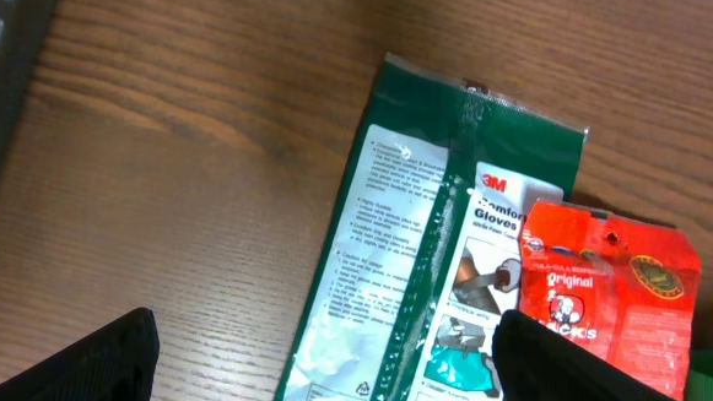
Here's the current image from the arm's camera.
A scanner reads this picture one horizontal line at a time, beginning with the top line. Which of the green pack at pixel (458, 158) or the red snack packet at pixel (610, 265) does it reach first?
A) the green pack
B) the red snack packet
A) the green pack
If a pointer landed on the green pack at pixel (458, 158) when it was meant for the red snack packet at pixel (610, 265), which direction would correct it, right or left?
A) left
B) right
B) right
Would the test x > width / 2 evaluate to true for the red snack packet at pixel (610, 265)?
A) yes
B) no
A) yes
